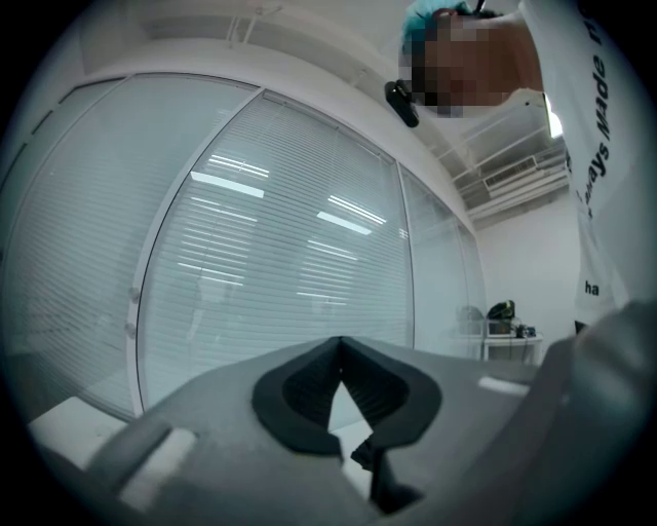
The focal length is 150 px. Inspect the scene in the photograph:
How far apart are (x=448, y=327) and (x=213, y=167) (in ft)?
6.370

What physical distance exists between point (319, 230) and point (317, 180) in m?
0.301

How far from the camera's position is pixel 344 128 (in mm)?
1042

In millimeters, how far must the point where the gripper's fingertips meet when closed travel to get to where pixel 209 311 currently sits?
521

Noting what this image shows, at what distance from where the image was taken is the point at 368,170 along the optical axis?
1.033 m

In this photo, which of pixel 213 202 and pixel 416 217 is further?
pixel 416 217

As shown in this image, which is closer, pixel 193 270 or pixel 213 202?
pixel 193 270

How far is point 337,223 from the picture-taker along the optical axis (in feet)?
2.518

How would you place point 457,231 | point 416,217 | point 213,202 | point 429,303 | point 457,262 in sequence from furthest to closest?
1. point 457,231
2. point 457,262
3. point 416,217
4. point 429,303
5. point 213,202

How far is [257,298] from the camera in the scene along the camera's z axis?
1.677 ft

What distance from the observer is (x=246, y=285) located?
50.4cm

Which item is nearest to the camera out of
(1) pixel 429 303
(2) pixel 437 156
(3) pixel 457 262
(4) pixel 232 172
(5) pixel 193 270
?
(5) pixel 193 270

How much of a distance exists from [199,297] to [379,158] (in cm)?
153.7

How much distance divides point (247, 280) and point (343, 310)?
41.4 centimetres

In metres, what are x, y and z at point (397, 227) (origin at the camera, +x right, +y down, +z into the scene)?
(0.479, -0.242, 1.029)

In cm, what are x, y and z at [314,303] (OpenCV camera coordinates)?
(-6.2, 17.0, 61.3)

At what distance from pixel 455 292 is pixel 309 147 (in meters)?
1.804

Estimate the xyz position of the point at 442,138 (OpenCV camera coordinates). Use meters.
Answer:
(1.887, -2.067, 1.826)

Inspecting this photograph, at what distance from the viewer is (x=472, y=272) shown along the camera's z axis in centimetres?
178.9

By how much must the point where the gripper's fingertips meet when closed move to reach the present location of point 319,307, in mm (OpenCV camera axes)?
(-50, 136, 510)

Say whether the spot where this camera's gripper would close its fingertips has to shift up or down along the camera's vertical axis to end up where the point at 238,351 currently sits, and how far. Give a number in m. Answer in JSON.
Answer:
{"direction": "down", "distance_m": 0.250}

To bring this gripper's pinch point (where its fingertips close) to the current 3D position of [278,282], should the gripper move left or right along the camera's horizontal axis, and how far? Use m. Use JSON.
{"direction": "left", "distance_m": 0.201}

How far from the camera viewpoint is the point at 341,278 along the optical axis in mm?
703

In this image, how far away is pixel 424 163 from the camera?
1776 mm

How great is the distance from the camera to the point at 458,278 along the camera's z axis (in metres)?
1.427

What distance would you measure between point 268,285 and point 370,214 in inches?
27.87

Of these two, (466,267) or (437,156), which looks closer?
(466,267)
